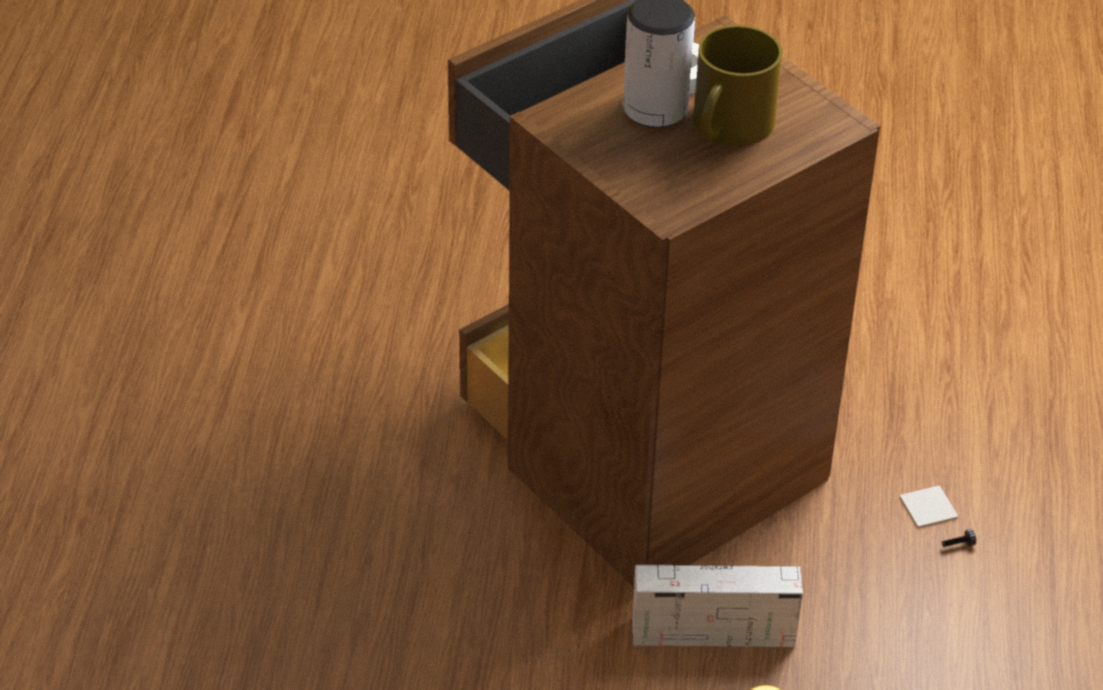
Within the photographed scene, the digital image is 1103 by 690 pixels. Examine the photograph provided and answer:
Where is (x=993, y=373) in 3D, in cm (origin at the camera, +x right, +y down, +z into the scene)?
(53.7, 3.4, 288.5)

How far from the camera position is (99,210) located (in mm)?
3074

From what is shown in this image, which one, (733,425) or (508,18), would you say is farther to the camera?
(508,18)

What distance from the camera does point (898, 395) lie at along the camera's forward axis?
2854 millimetres

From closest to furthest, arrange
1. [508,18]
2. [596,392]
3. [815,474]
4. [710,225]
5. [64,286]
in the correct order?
[710,225] < [596,392] < [815,474] < [64,286] < [508,18]

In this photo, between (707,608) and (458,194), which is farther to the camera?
(458,194)

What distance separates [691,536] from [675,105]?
0.51m

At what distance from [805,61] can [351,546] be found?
108.1cm

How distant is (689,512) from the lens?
258.7cm

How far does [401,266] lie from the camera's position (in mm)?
3006

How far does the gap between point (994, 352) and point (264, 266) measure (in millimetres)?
915

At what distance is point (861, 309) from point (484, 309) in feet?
1.54

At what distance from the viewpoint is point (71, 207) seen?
3.08 m

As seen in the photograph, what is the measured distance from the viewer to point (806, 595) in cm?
262.5

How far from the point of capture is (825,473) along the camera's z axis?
2737 millimetres

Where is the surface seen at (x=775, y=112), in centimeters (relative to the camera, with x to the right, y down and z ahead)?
(22.5, -23.3, 238.6)

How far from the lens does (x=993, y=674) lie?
2.55m

